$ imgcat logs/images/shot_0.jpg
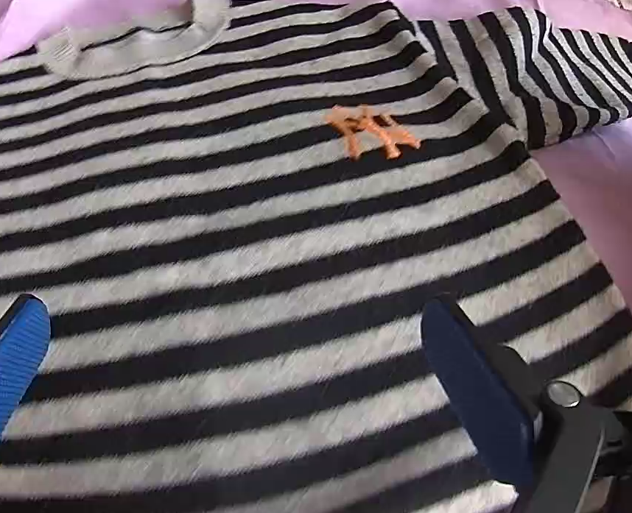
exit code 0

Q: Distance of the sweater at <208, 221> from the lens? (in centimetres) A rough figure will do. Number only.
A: 21
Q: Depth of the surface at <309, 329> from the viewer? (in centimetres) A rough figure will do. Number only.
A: 19
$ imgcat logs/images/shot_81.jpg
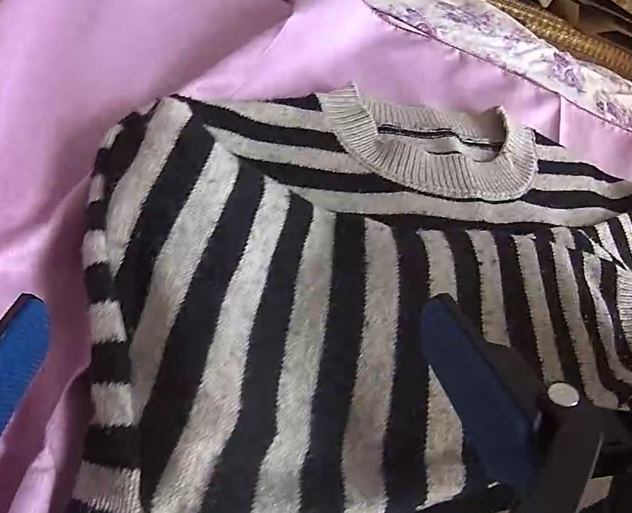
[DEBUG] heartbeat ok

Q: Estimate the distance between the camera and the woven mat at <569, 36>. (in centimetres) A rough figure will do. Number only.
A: 48
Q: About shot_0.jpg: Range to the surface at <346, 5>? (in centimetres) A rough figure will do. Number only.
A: 33
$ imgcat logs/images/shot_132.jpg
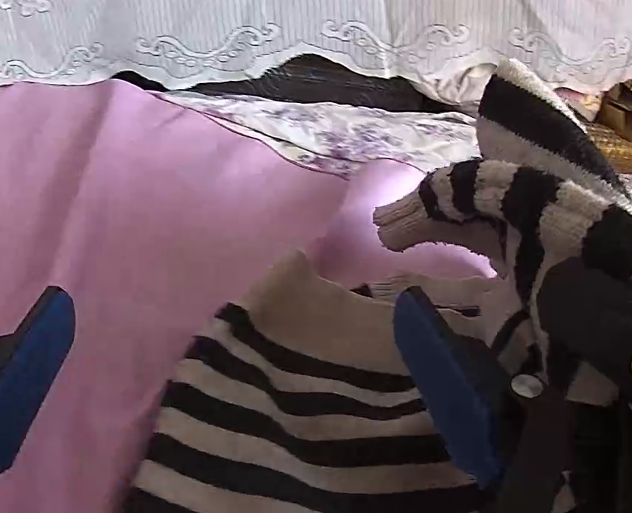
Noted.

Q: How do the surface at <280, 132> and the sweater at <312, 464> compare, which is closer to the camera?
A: sweater at <312, 464>
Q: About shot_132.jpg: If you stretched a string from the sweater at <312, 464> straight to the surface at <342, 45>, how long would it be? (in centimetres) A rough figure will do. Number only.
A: 45
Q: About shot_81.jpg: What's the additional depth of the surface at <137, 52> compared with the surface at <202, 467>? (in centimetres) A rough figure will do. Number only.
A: 12
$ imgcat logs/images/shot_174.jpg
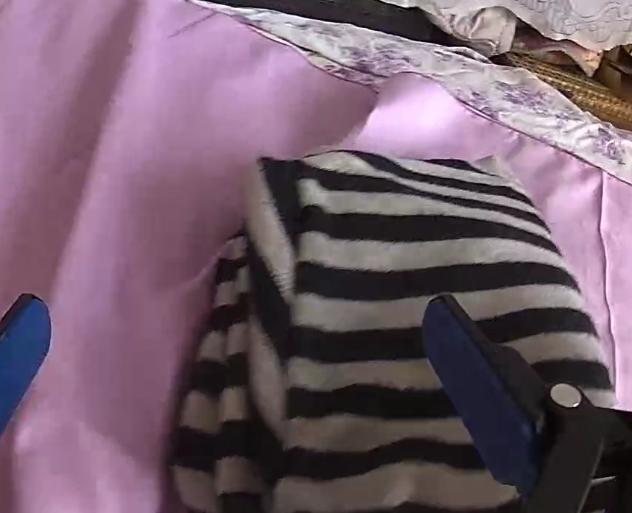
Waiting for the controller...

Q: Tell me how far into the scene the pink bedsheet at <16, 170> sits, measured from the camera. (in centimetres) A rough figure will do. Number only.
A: 23
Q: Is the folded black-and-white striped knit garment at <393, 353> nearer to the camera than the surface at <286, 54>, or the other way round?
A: folded black-and-white striped knit garment at <393, 353>
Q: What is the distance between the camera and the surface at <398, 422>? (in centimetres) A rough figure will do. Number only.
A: 16
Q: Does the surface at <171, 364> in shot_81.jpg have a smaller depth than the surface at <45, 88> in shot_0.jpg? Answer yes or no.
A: yes
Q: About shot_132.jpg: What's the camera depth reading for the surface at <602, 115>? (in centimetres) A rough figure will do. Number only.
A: 53
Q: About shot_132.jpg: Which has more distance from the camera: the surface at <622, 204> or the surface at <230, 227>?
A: surface at <230, 227>
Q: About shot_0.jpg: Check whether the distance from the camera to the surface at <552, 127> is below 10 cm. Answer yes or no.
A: no
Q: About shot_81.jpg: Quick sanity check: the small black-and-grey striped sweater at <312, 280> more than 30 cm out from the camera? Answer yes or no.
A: no
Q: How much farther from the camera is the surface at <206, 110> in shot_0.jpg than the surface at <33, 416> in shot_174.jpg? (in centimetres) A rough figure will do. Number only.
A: 12
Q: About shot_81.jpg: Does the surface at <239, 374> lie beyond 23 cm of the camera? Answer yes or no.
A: no
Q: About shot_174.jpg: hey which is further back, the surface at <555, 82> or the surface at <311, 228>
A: surface at <555, 82>
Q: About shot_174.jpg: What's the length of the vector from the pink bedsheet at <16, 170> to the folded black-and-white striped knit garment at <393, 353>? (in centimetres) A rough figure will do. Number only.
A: 24
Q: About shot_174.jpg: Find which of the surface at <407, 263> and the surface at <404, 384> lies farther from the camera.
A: surface at <407, 263>
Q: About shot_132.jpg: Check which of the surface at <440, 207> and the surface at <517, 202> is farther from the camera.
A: surface at <440, 207>
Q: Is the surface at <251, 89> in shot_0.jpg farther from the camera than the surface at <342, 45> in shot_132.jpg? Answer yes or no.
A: no
